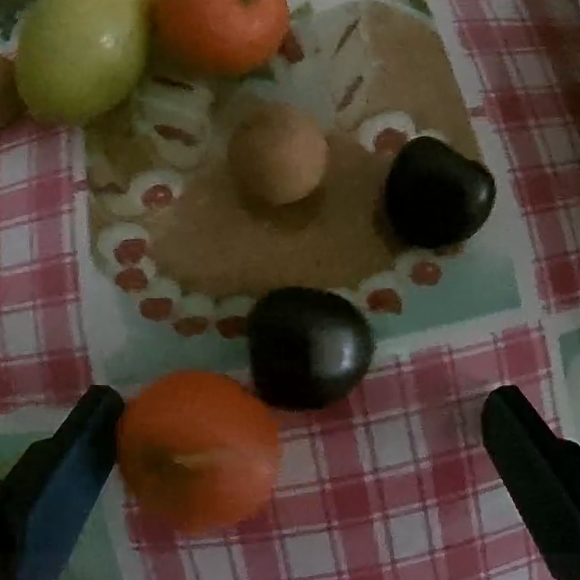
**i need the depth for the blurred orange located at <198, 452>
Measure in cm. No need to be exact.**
~9cm.

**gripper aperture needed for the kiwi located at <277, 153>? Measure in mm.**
~24mm.

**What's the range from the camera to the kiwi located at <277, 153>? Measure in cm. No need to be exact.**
~11cm.

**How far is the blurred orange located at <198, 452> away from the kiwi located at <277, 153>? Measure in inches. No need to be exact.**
~3in.

